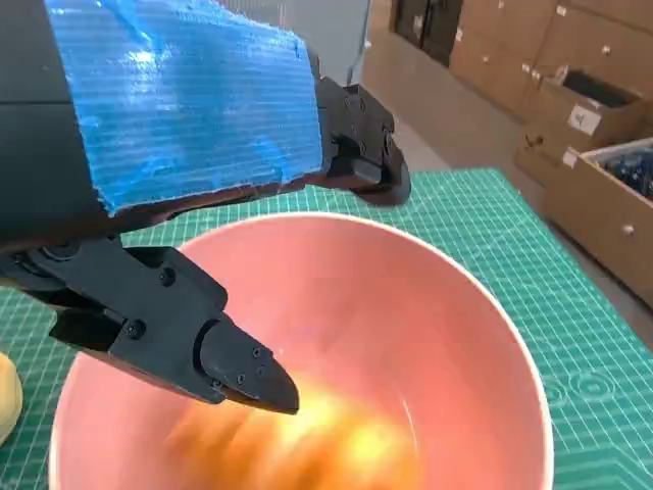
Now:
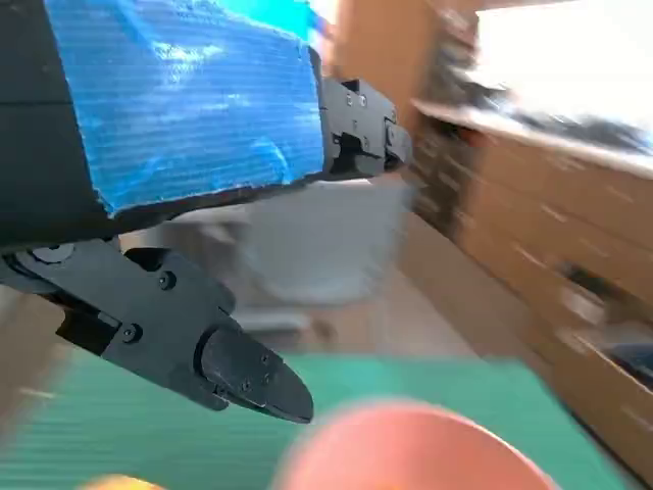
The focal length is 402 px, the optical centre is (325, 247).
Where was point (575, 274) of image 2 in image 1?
[569, 78]
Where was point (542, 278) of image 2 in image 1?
[535, 90]
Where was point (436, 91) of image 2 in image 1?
out of view
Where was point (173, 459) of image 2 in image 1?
[27, 320]
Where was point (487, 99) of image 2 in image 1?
out of view
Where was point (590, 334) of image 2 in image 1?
[581, 144]
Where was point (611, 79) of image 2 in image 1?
out of view
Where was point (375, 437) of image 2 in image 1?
[243, 261]
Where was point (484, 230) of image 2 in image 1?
[473, 42]
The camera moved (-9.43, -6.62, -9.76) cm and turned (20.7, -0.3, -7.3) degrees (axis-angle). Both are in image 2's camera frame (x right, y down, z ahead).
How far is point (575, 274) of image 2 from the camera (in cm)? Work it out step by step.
In image 1: (569, 78)
Lens distortion: small
Corrected for the turn = (569, 78) rotated by (-20.7, 0.3, 7.3) degrees = (565, 261)
Parallax in y = 261 - 274 = -13 px
Pixels from centre = 261 - 247 = 14 px
Depth = (focal length · move down - pixels from centre · move ahead) / parallax = (402 · (-6.62) - 14 · (-9.76)) / (-13) = (-2661.24 - (-136.64)) / (-13) = -2524.6 / (-13) = 194.2 cm
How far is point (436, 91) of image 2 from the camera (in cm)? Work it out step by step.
In image 1: out of view, so can't triangulate
Depth by eye ≈ 352.2 cm
